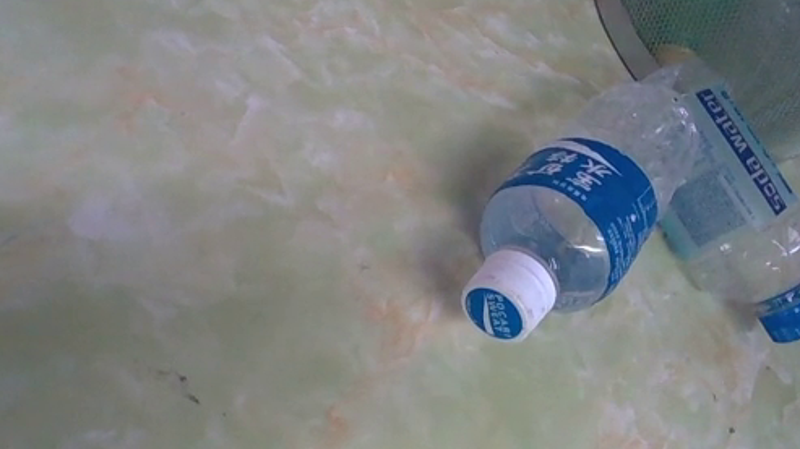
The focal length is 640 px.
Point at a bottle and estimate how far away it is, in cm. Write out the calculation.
Location: (565, 226)
Edge pixels: (533, 153), (635, 255)
Apparent size = √((635 - 533)² + (255 - 153)²) = 144 px
Actual size ≈ 5.9 cm
Distance from the camera = focal length × actual size / apparent size = 640 × 5.9 / 144 = 26.2 cm
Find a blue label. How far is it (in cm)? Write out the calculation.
Location: (583, 169)
Edge pixels: (542, 149), (637, 250)
Apparent size = √((637 - 542)² + (250 - 149)²) = 139 px
Actual size ≈ 5.7 cm
Distance from the camera = focal length × actual size / apparent size = 640 × 5.7 / 139 = 26.2 cm
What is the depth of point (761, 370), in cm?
35.9
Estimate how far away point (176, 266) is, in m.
0.220
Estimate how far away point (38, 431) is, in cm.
18.1
